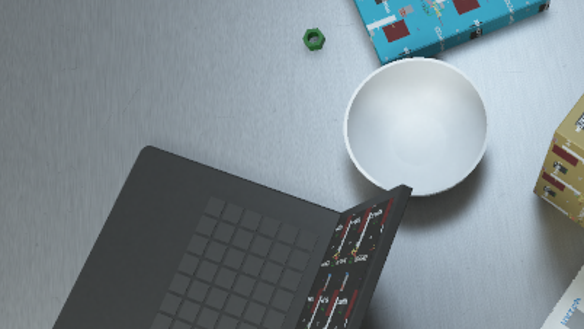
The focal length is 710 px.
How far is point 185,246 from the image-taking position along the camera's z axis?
26.74 inches

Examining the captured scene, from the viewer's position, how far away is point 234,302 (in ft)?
2.137

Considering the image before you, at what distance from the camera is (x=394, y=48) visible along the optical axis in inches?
26.79

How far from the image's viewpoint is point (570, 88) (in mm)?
654

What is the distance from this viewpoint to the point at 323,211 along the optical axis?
66.0cm

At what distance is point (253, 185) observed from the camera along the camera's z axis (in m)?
0.683
